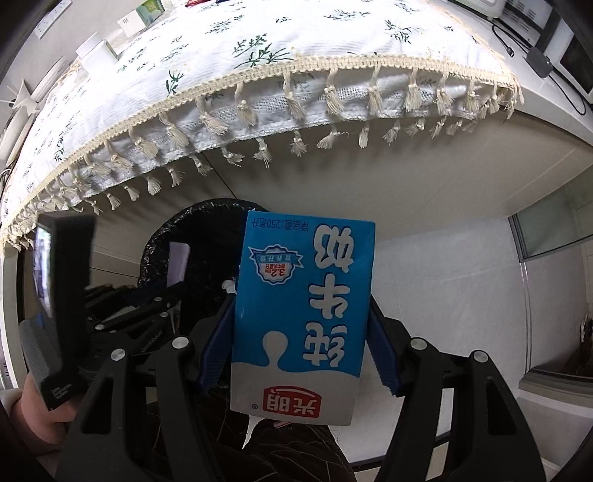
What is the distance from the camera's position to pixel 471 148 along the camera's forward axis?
0.261 meters

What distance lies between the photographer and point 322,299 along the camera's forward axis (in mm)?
102

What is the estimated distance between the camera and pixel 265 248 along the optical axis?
0.106 m

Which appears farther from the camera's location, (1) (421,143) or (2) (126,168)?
(1) (421,143)

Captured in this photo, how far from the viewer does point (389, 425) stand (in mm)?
735

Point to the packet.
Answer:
[178, 263]

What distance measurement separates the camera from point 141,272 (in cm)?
29.9

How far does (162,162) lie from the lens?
164 mm

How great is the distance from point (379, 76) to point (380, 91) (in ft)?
0.039

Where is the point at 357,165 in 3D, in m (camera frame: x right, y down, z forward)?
(0.075, -0.102, 0.289)

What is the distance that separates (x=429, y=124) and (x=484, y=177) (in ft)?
1.069

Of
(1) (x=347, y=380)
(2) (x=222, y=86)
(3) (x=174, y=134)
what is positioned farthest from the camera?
(3) (x=174, y=134)

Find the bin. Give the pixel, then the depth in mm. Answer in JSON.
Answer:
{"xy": [207, 223], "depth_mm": 347}

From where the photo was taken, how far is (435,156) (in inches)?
11.06

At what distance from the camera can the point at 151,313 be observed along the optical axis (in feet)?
0.461

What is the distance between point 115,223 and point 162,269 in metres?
0.132

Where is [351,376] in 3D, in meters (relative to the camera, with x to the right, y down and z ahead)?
(0.023, 0.064, 0.093)

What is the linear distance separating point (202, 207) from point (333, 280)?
0.896 feet

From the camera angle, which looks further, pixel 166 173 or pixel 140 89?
pixel 166 173
